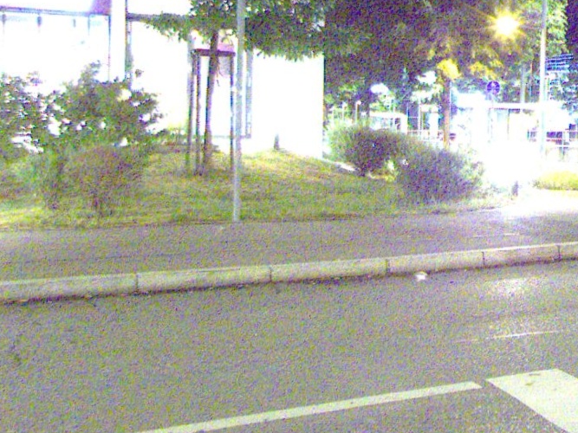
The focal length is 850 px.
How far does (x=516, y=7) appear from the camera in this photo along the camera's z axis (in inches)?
1183

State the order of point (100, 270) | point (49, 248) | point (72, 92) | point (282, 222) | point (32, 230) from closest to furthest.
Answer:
point (100, 270) < point (49, 248) < point (32, 230) < point (282, 222) < point (72, 92)

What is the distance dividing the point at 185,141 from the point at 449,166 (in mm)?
5330

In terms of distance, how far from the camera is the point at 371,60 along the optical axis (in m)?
41.0

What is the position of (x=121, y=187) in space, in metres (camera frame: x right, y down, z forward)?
(-2.16, -0.41, 12.41)

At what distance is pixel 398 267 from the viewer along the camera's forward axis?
26.6 feet

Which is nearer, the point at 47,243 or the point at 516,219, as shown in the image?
the point at 47,243

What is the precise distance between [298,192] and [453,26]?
19624 mm

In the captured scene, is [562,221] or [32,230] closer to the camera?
[32,230]

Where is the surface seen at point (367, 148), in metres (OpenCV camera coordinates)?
(1.60, -1.32, 17.46)

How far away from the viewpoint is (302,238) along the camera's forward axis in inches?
342

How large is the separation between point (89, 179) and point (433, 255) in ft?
13.0

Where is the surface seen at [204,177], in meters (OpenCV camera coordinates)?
(-1.22, -0.59, 13.85)

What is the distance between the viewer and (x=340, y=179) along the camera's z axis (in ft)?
46.7

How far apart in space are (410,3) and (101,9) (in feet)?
60.2

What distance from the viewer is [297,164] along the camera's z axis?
1672 centimetres

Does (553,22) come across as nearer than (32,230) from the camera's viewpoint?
No

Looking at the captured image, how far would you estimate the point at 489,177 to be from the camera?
13.1m

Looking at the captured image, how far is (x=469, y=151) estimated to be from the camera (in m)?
12.7

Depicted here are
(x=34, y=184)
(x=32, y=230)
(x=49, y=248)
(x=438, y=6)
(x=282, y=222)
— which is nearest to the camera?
(x=49, y=248)

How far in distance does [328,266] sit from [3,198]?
486 cm

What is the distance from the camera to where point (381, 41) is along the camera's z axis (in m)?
36.8

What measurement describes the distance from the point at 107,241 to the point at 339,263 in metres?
2.14
